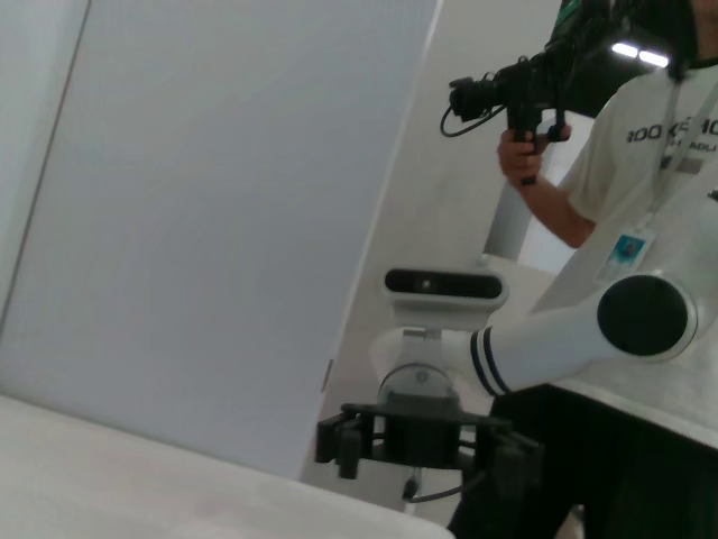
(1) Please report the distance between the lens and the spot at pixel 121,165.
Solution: Estimated at 804 millimetres.
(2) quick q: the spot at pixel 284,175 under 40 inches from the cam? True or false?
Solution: True.
